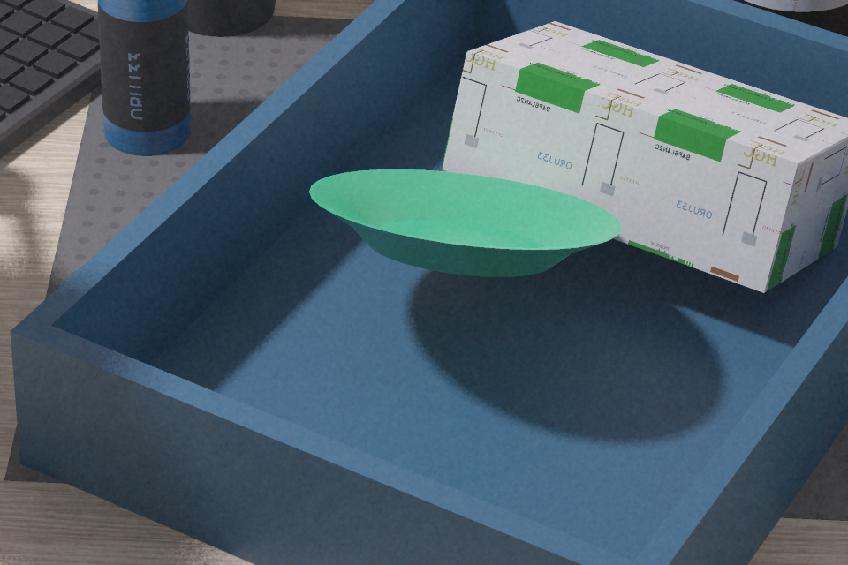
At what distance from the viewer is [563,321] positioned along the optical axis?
1.350 metres

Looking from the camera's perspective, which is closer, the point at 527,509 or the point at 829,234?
the point at 527,509

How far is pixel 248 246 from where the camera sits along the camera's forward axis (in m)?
1.367

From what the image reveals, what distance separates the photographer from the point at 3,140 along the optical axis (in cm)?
143.6

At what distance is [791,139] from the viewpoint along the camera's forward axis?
1.328 m

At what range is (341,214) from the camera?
49.43 inches

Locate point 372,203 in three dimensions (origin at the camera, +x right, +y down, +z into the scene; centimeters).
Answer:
(-2.4, -3.6, 132.5)

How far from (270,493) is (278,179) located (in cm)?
22.7

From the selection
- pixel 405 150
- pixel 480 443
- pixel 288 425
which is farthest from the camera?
pixel 405 150

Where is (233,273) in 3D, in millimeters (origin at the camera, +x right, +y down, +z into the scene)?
(-90, -4, 1362)

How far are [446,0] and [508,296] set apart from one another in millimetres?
190

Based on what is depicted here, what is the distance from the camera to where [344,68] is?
4.575 ft

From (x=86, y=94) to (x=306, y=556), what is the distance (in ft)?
1.232

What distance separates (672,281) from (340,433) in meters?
0.194

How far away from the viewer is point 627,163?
1333mm

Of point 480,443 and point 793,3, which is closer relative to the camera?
point 480,443

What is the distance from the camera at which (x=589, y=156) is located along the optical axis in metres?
1.341

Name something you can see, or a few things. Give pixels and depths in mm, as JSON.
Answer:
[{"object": "plate", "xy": [464, 220], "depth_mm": 1339}]
